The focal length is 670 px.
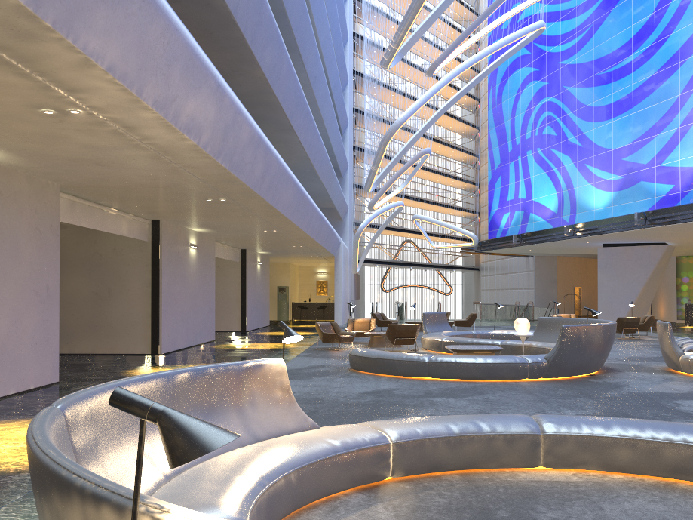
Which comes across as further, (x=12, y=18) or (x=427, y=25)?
(x=427, y=25)

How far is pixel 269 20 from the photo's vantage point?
12602 millimetres

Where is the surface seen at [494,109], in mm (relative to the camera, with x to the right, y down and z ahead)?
(9192, -9362, 41900)

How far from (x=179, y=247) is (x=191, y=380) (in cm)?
1424

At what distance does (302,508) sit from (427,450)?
1.25 m

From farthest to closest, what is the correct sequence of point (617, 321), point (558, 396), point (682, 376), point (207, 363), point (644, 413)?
point (617, 321), point (207, 363), point (682, 376), point (558, 396), point (644, 413)

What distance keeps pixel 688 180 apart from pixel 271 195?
1889cm

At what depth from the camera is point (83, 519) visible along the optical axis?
6.14 feet

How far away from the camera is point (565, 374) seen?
11863 mm

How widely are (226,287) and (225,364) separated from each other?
23.2 meters

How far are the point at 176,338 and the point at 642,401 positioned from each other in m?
12.5

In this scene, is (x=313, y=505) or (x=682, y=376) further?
(x=682, y=376)

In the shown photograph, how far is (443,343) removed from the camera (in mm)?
17032

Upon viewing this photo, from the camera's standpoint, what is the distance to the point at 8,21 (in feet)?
15.8

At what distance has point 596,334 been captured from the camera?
12.1m

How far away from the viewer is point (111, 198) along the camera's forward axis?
532 inches

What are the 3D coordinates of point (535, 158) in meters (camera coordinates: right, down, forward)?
(10.40, -5.54, 36.88)

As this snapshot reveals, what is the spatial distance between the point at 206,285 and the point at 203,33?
9.64 metres

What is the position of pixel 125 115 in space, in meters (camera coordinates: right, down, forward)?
(-2.39, -1.55, 7.31)

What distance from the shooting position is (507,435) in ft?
18.4

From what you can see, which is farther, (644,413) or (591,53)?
(591,53)

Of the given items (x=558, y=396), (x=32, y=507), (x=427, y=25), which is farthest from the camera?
(x=427, y=25)

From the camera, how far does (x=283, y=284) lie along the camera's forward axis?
40357 millimetres
